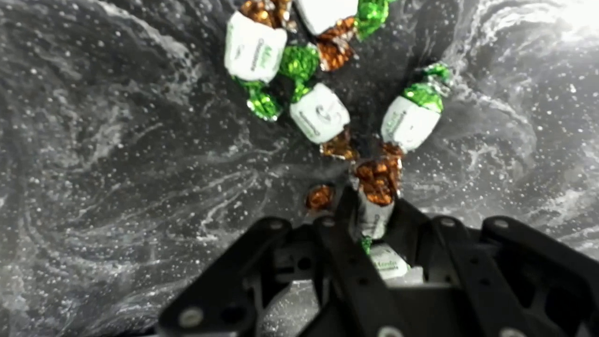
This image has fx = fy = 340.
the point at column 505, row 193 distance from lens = 18 cm
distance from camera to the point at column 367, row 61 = 14 cm
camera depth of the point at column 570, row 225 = 19 cm
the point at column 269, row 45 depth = 11 cm
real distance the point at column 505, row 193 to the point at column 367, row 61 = 10 cm
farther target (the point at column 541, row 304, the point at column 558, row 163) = The point at column 558, row 163
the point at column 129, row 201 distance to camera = 18 cm
